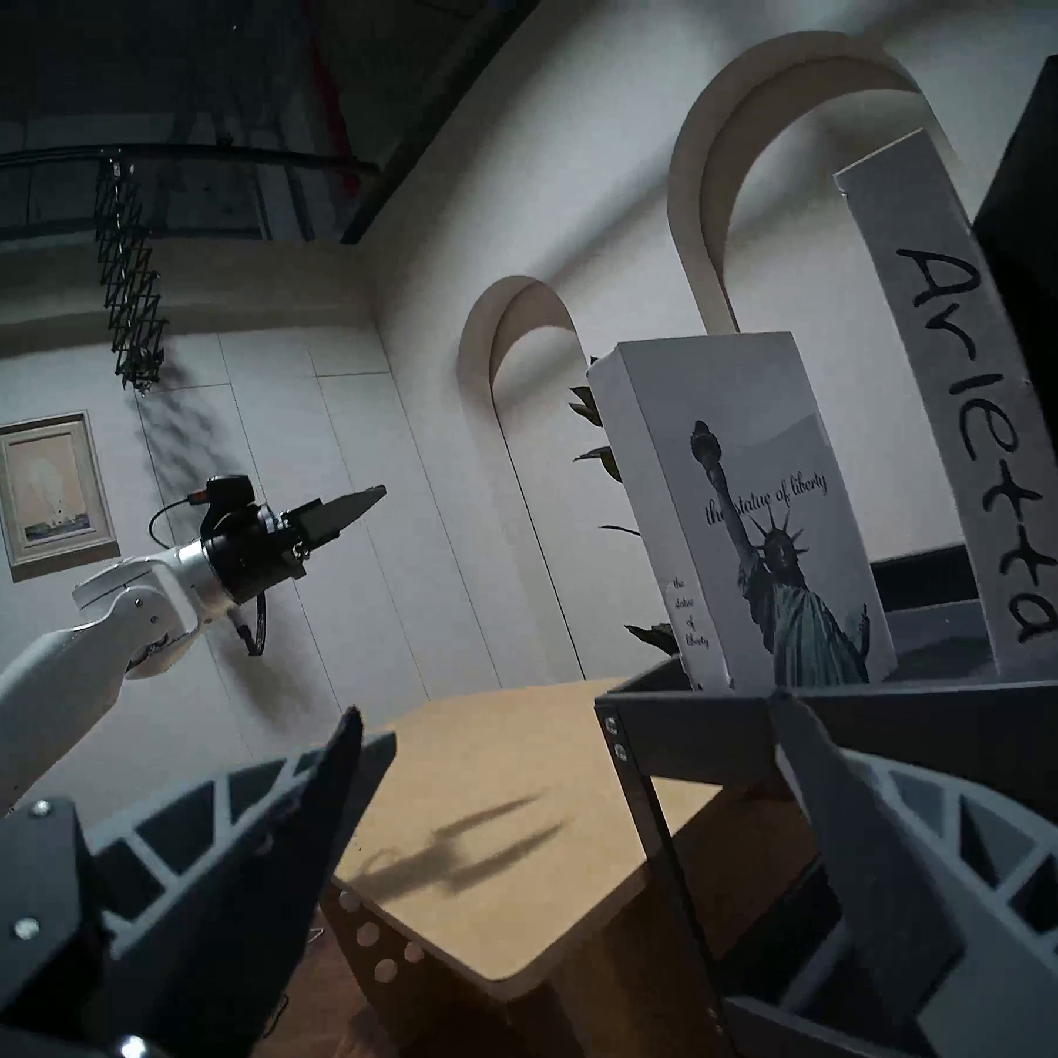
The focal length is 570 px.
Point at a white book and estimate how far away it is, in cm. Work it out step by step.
Pixel: (949, 313)
Endpoints: (932, 424), (1034, 390)
Apparent size = sqrt((1034 - 932)^2 + (424 - 390)^2) = 108 px
Actual size: about 3.9 cm
Distance from the camera = focal length * actual size / apparent size = 570 * 3.9 / 108 = 20.6 cm
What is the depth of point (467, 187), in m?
2.221
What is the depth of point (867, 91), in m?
1.323
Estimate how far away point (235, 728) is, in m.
2.112
